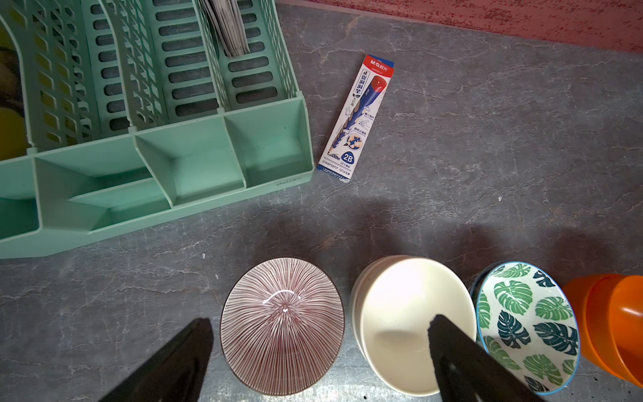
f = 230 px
* **the lined bowl at column 282, row 324 forward separation from the jaw tips along the gripper's pointing direction:** 4.0 inches
* **TCP lateral offset to the lined bowl at column 282, row 324:** 1.6 inches left
